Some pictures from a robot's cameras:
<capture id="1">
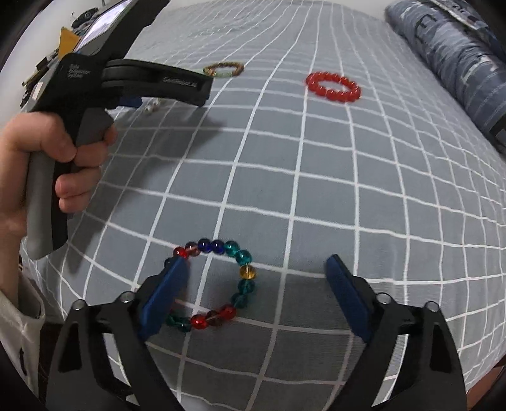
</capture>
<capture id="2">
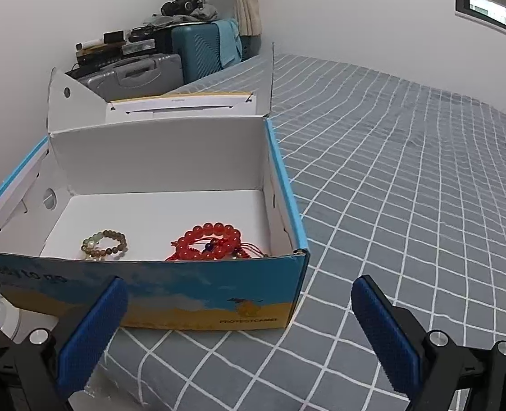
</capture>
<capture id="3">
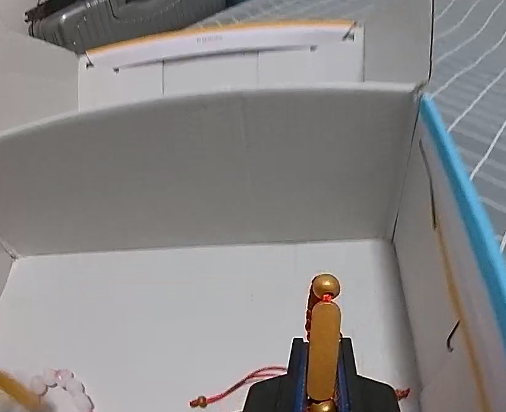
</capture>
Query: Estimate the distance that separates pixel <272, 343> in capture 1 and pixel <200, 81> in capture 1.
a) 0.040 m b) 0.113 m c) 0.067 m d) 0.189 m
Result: d
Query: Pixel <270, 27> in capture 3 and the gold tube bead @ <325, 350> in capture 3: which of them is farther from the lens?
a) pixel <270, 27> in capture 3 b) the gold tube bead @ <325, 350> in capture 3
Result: a
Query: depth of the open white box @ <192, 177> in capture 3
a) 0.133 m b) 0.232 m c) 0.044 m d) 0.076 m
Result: b
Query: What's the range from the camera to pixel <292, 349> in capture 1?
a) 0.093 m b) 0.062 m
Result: a
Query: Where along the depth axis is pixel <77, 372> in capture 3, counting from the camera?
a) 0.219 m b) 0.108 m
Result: a
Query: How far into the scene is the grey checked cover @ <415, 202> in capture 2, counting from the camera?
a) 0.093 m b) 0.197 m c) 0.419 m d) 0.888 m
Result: c
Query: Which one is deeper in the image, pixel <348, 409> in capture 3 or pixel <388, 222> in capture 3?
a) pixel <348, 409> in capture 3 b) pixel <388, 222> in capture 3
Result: b
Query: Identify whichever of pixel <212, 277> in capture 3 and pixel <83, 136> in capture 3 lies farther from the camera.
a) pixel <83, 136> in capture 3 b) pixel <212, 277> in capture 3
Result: b
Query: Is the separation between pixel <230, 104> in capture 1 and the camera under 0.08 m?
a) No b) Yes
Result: a
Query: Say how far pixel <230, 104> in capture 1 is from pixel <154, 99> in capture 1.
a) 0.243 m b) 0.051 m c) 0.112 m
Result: c
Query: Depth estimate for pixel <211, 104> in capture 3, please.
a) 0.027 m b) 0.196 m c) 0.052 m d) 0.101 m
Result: b
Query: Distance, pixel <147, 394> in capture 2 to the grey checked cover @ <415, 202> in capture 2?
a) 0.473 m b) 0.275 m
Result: a
